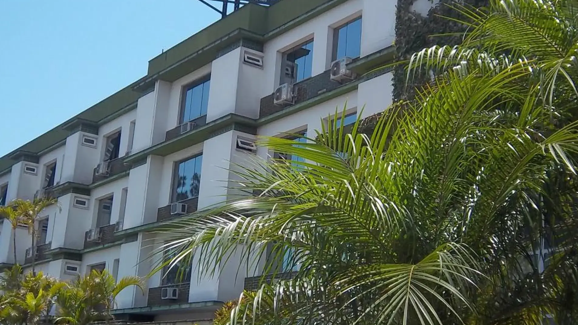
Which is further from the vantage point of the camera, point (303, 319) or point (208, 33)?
point (208, 33)

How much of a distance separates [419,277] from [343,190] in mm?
1157

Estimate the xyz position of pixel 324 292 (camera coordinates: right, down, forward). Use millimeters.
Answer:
(281, 1036, 7065)

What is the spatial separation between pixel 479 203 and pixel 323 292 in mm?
1416

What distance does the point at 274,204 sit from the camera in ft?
24.0

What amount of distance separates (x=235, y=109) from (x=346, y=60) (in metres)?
4.97

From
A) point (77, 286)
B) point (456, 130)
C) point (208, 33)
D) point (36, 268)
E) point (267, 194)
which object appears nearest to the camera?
point (456, 130)

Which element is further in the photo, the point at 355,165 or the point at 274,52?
the point at 274,52

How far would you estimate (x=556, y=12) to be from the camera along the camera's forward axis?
7.36 m

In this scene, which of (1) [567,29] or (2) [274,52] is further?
(2) [274,52]

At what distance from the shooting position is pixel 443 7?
1430cm

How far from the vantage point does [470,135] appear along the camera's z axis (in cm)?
694

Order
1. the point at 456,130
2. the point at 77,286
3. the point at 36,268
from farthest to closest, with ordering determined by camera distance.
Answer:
1. the point at 36,268
2. the point at 77,286
3. the point at 456,130

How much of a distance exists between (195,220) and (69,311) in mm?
13840

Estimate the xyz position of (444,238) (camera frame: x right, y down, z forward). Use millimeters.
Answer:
(1207, 587, 6877)

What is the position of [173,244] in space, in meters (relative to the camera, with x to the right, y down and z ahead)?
(-0.99, 0.70, 7.52)

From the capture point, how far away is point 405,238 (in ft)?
22.4

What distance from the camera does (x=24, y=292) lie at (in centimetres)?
2485

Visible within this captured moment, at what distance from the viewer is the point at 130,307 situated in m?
28.0

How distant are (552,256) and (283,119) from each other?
703 inches

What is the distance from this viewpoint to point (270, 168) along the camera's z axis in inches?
302

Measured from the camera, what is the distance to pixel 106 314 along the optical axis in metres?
22.4

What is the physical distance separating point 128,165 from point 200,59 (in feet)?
19.7
